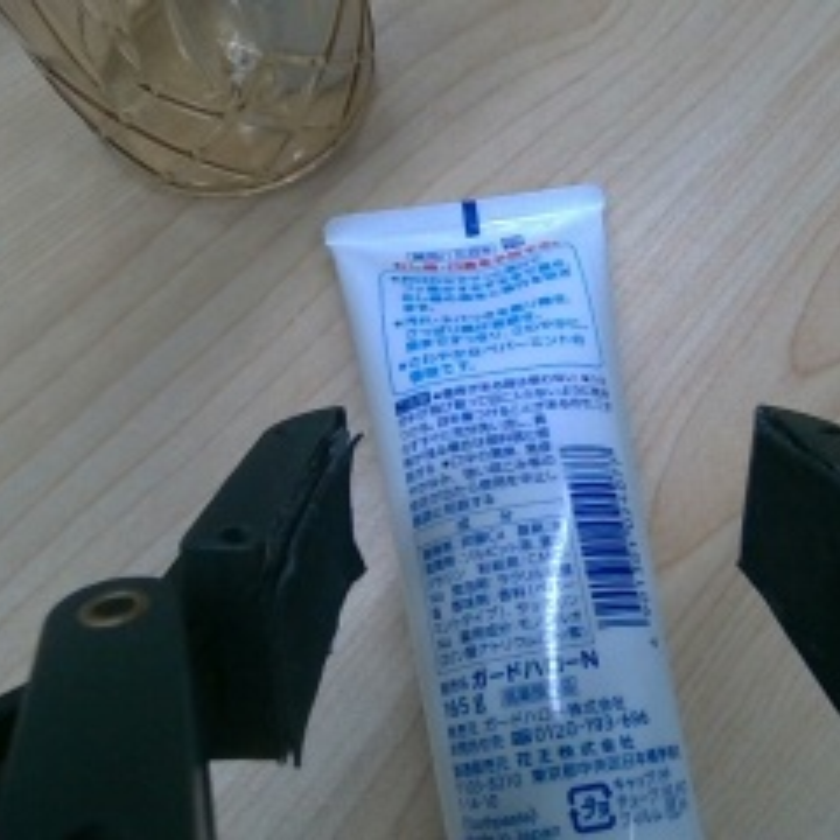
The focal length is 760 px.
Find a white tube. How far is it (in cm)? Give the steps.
Position in the image: (523, 526)
Endpoints: (401, 545), (640, 509)
Apparent span = sqrt((640 - 401)^2 + (545 - 509)^2) = 242 px
Actual span ≈ 4.3 cm
Depth = focal length * actual span / apparent span = 760 * 4.3 / 242 = 13.5 cm
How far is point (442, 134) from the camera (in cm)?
18.4
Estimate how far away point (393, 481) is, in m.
0.14
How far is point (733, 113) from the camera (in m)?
0.18
